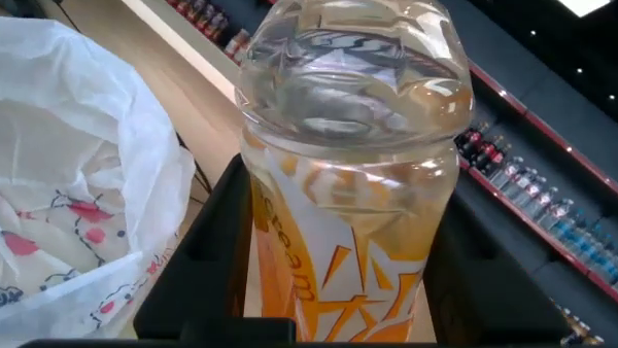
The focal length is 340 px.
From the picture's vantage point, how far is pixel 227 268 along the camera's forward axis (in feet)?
0.244

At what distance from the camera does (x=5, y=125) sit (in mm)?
349

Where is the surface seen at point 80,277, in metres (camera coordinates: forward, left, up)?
(0.265, 0.181, -0.082)

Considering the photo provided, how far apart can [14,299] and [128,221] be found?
0.116 m

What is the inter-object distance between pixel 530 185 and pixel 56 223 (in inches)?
74.18

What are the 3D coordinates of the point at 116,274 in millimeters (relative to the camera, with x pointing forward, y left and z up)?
(275, 158, -83)

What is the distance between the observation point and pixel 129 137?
0.357 meters

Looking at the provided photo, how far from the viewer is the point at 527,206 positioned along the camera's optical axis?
5.495 feet

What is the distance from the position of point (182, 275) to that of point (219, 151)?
0.524m

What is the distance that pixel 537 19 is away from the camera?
1.867m

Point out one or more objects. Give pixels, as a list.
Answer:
- bottle (350, 183)

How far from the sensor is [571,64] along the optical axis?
1.859 m

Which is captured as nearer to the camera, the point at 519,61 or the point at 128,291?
the point at 128,291

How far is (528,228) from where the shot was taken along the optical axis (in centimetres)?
169.5

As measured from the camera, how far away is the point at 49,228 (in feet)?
1.024

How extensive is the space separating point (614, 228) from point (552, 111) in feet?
2.216

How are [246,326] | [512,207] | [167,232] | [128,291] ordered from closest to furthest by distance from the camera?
[246,326]
[128,291]
[167,232]
[512,207]

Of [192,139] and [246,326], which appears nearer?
[246,326]
